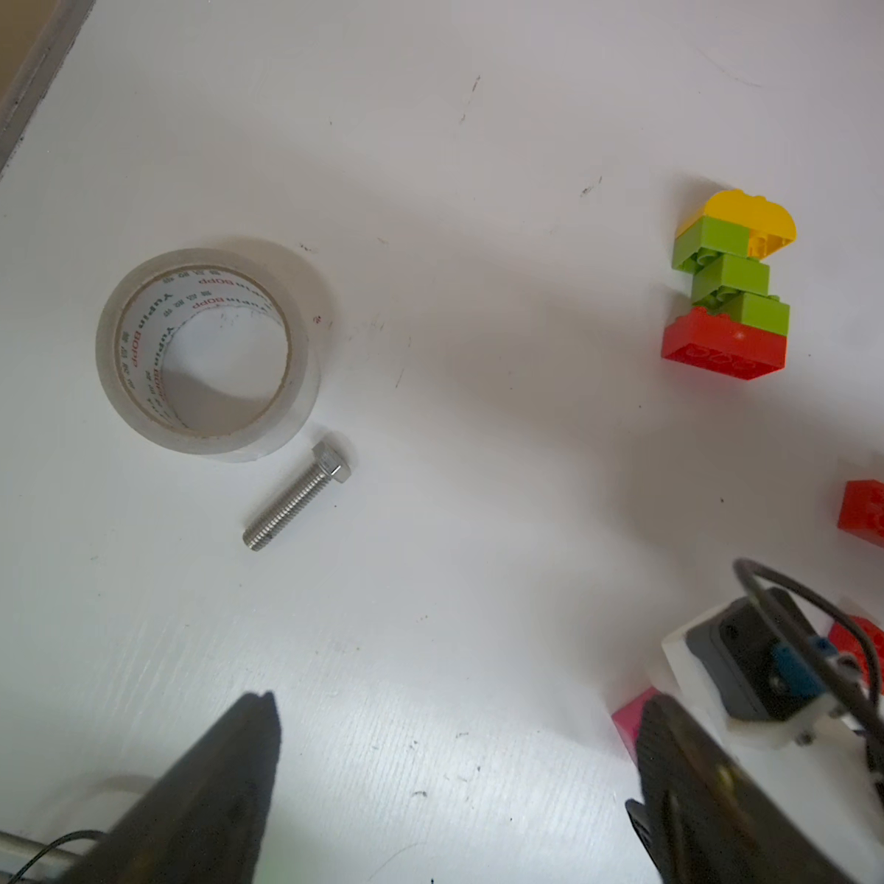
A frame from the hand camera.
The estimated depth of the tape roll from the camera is 0.276 m.
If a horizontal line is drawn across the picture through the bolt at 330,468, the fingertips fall below it.
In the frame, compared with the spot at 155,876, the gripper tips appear higher.
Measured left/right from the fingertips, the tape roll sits 0.146 m to the left.
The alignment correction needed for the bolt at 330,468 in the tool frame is 0.068 m to the left and 0.042 m down.
